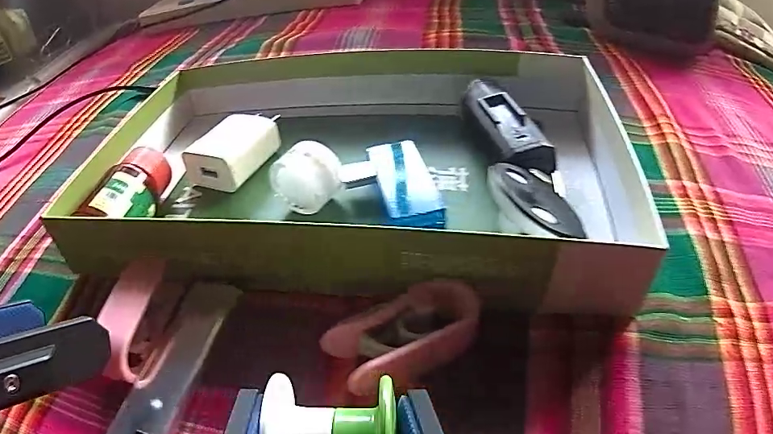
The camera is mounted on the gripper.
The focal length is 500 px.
Query: If the white charger is to end up where the blue block at (412, 188) is now, must it go left or right in the camera view?
Result: right
Query: In a horizontally flipped copy of this image, which side of the black clip would the red-capped bottle at (131, 188) be on, left or right?
Result: right
Query: Which would survive longer if the image were gradually cropped from the left: the white charger or the black clip?
Result: the black clip
Query: Where should a robot be, left or right of the red-capped bottle at (131, 188), to pull it away from the side edge of the picture it's nearest?
Result: right
